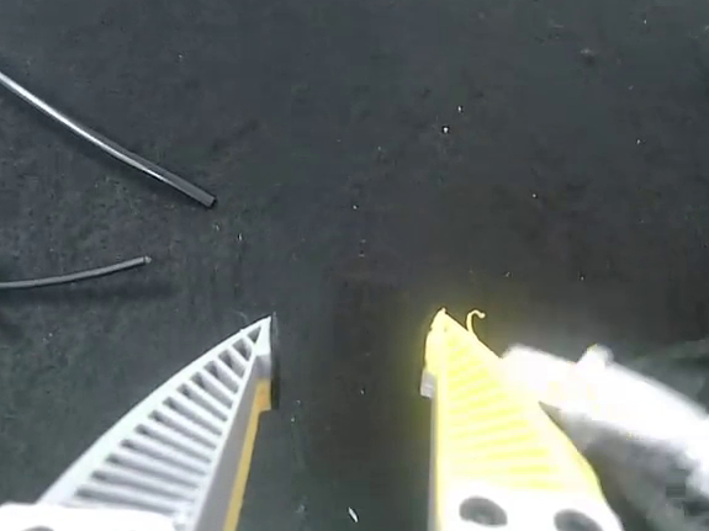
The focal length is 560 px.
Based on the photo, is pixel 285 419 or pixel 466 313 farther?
pixel 466 313

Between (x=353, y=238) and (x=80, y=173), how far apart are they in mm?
106

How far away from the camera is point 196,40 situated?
24.2cm

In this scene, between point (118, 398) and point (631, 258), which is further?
point (631, 258)

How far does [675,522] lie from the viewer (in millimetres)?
96

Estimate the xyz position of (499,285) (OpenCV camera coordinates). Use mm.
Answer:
(54, 7, 211)

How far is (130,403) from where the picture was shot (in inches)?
7.03

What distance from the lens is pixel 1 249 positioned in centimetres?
19.4

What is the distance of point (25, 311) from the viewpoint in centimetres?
18.6

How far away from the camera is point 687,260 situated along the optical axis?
224 millimetres

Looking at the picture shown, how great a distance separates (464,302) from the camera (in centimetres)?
20.6

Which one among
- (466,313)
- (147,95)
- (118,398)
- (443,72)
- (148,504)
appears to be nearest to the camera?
(148,504)

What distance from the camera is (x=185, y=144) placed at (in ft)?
0.718

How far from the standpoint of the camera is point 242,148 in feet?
0.725

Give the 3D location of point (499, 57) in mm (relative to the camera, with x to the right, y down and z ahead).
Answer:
(67, -96, 260)

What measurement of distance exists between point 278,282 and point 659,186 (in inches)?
6.43

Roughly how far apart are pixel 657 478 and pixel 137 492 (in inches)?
3.27

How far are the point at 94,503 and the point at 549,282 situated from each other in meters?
0.178

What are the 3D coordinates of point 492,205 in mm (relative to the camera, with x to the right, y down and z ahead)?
(55, -24, 225)

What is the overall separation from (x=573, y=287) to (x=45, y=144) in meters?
0.209

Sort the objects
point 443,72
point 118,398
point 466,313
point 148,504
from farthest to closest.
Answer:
point 443,72 → point 466,313 → point 118,398 → point 148,504

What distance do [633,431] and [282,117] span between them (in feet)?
0.578

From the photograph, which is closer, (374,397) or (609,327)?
(374,397)
